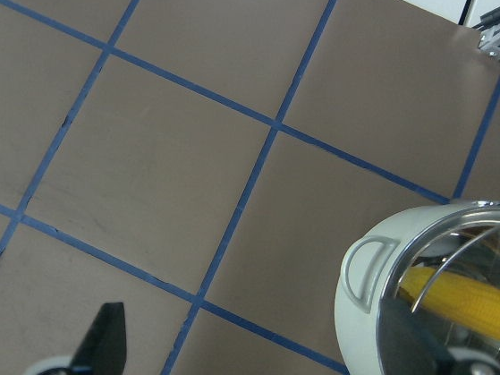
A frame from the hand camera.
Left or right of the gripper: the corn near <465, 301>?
right
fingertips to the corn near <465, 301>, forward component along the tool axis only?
24.2 centimeters
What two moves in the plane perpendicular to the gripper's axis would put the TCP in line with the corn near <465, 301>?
right by 23.7 centimeters; down by 10.8 centimeters
